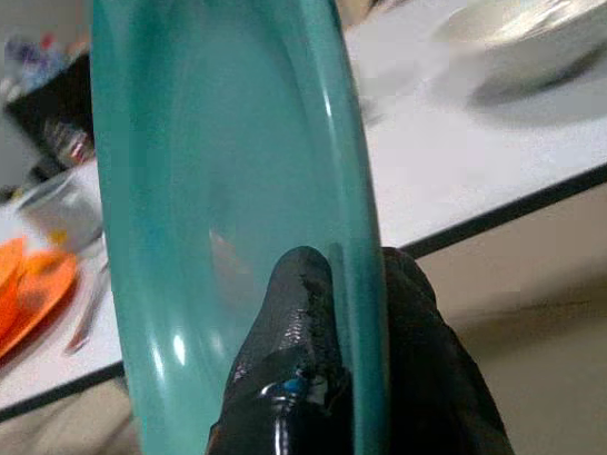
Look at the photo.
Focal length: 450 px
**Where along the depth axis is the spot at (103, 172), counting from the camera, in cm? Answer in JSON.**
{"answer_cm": 20.0}

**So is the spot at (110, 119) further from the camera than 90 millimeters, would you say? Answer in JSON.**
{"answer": true}

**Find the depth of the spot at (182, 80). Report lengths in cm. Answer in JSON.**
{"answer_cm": 15.6}

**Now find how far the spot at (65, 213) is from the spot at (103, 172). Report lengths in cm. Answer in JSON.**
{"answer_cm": 40.4}

